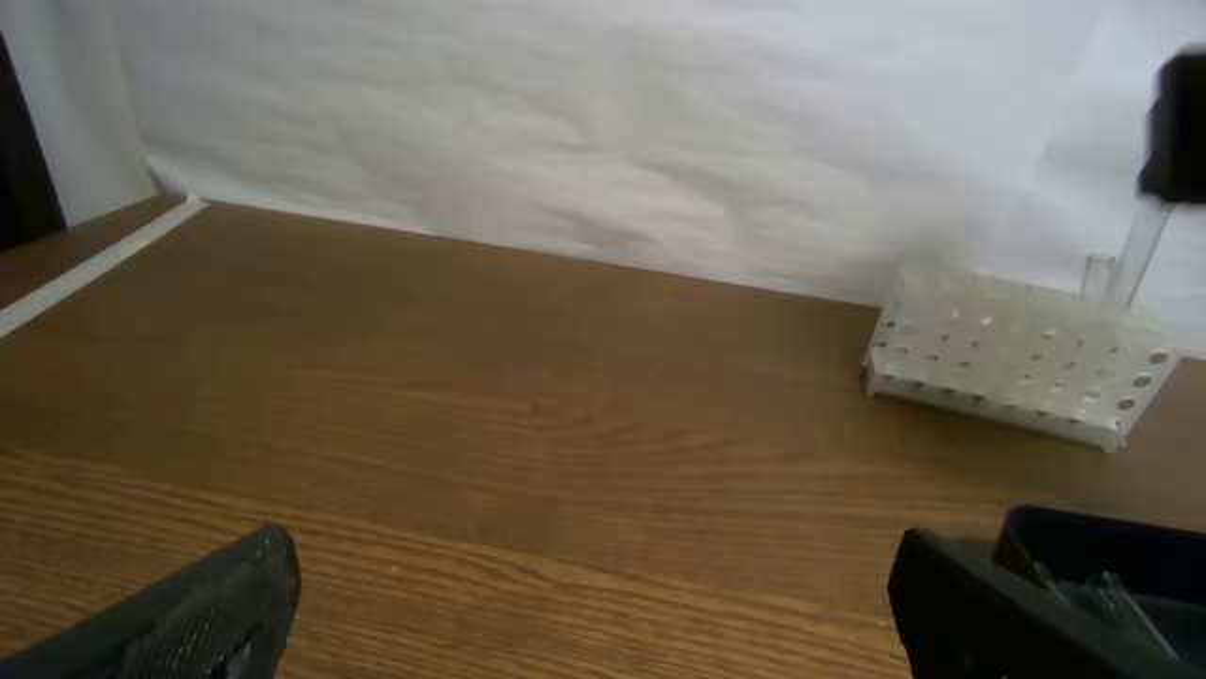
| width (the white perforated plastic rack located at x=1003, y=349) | 0.10 m. |
